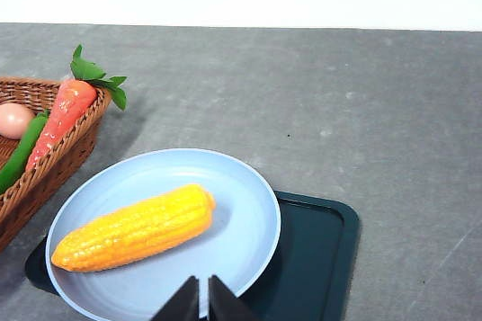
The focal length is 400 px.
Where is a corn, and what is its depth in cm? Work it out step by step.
Position in the image: (136, 228)
Edges: (52, 262), (215, 203)
Size in pixels = sqrt((215 - 52)^2 + (262 - 203)^2) = 173 px
Actual size: about 13.7 cm
Depth = focal length * actual size / size in pixels = 400 * 13.7 / 173 = 31.7 cm
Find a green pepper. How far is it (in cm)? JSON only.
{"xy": [1, 178], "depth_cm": 42.7}
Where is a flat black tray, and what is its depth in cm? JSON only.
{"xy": [316, 272], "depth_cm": 32.2}
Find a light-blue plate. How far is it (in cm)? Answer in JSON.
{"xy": [253, 211], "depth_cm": 36.3}
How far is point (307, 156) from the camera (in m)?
0.431
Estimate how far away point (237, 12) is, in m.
0.680
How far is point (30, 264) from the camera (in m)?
0.366
